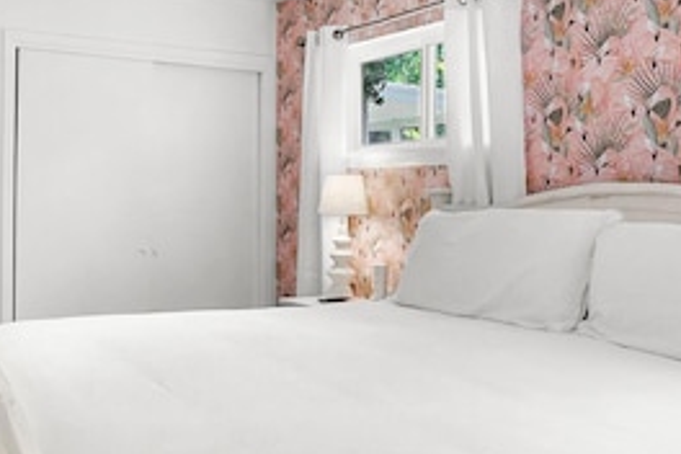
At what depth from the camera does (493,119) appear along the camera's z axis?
3.37m

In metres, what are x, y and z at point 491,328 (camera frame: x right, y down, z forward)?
(0.47, 0.32, 2.68)

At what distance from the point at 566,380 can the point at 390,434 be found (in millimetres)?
620

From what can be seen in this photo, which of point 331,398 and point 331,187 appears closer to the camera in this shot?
point 331,398

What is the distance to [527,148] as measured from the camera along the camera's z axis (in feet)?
11.0

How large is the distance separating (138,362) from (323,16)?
2.88 m

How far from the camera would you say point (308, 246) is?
437 centimetres

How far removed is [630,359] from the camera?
221 cm

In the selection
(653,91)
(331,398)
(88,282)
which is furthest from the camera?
(88,282)

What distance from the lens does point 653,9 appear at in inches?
114

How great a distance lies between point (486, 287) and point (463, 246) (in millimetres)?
234

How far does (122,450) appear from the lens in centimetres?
138

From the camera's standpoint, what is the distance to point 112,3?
426 centimetres

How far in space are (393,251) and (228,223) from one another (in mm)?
1151

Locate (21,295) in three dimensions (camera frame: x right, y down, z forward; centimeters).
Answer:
(-166, 35, 407)

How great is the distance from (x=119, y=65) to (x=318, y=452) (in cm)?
337

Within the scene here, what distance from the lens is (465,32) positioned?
11.3 feet

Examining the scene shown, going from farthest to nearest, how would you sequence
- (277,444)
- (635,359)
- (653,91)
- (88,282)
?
1. (88,282)
2. (653,91)
3. (635,359)
4. (277,444)

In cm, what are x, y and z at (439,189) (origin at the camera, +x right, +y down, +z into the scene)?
(42, -17, 363)

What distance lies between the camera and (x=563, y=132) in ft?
10.6

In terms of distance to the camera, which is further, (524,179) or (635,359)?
(524,179)

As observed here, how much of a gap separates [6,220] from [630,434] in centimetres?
333

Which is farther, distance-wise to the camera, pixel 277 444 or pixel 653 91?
pixel 653 91
